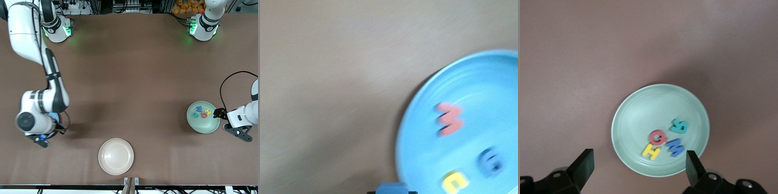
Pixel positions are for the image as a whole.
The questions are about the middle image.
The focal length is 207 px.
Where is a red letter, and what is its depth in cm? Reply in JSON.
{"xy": [449, 119], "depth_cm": 22.0}
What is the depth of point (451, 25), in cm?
21.0
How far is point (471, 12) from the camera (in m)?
0.21
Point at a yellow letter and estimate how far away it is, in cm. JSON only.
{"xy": [454, 181], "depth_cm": 23.4}
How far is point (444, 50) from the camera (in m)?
0.21
